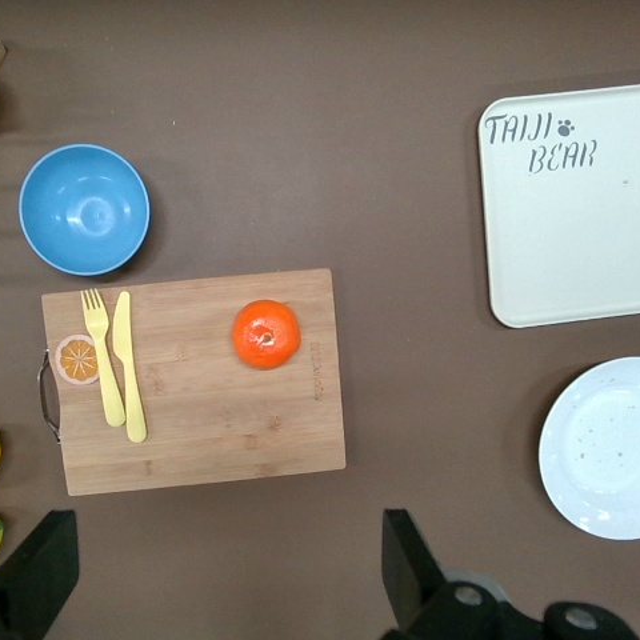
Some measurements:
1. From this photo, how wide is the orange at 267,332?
2.8 inches
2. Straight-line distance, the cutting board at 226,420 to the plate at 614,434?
18.7 inches
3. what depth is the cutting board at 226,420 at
23.7 inches
